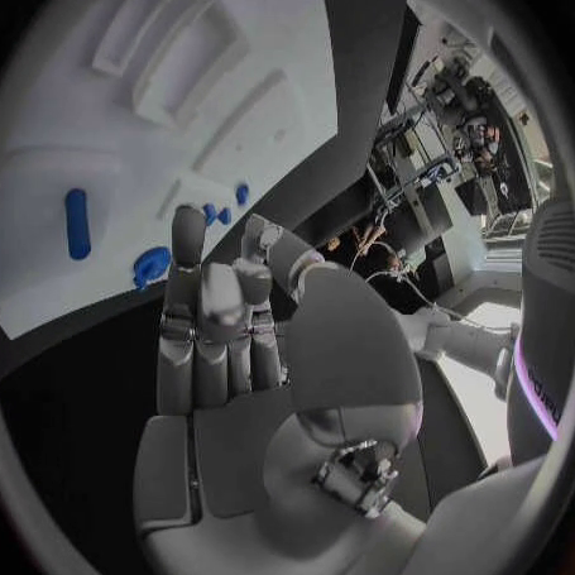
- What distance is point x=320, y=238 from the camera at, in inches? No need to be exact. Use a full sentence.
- Along the camera's viewing axis, point x=320, y=238 is 66 in out.
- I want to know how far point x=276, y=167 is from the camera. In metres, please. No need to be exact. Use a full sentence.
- Measured from the camera, point x=276, y=167 is 0.23 m away.
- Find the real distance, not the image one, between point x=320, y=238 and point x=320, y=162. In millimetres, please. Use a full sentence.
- The direct distance between point x=320, y=238 and point x=320, y=162 works out to 1415 mm.
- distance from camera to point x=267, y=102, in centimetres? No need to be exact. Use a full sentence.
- Point x=267, y=102 is at a depth of 12 cm.
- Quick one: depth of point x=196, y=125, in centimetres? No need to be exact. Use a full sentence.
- Point x=196, y=125 sits 10 cm from the camera.
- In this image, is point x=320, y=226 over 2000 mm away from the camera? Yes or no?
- No
